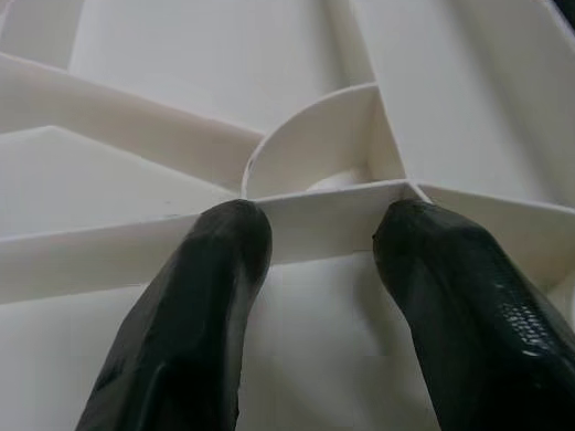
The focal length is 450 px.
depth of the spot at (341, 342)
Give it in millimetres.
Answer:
105 millimetres.
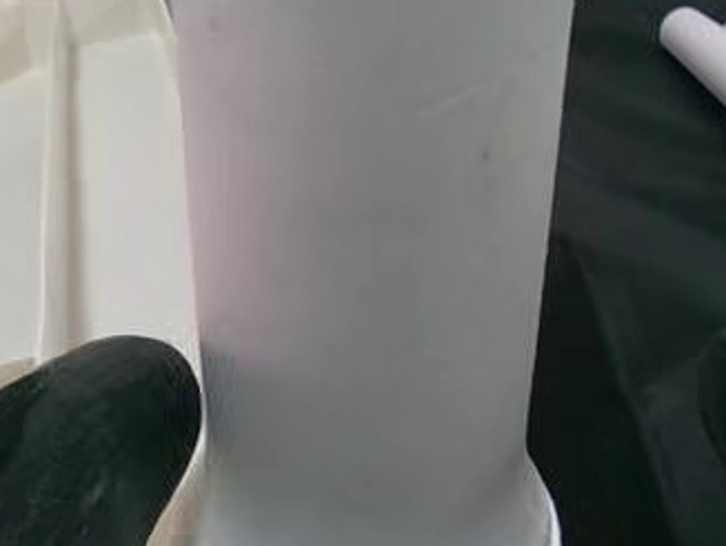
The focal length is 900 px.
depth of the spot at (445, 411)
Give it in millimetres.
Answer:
84 millimetres.
